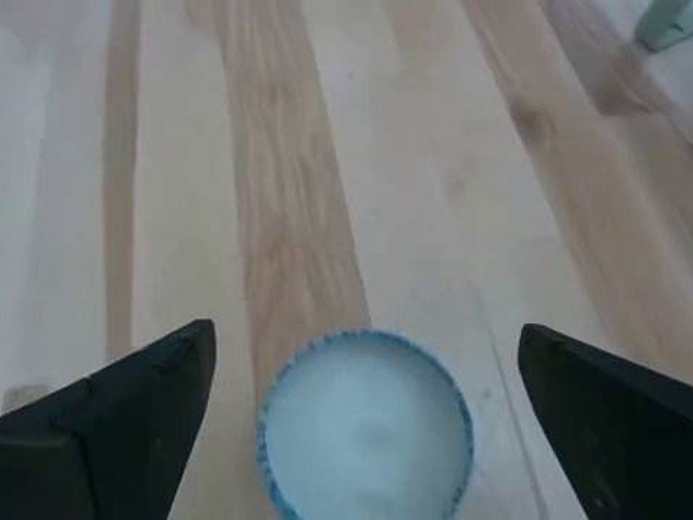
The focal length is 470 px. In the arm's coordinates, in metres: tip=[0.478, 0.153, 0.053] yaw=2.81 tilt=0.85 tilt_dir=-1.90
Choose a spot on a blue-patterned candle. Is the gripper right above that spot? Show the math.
Blue-patterned candle: at (365, 419)
Going straight down, the gripper lands at: (361, 378)
Gap right in the image ≈ 0.001 m
Gap up in the image ≈ -0.011 m
Image right, in the arm's axes = (cos(yaw), sin(yaw)) = (cos(2.81), sin(2.81)) = (-0.946, 0.326)
Image up, in the arm's axes = (-sin(yaw), cos(yaw)) = (-0.326, -0.946)
Move = gap right × image right + gap up × image up = 0.001 × (-0.946, 0.326) + (-0.011) × (-0.326, -0.946) = (0.003, 0.011) m
Goal = tip + move = (0.478, 0.153) + (0.003, 0.011) = (0.481, 0.164) m
Length of the move = √(0.003² + 0.011²) = 0.011 m
Lined up (within 0.02 m)? 0.011 < 0.02, so yes
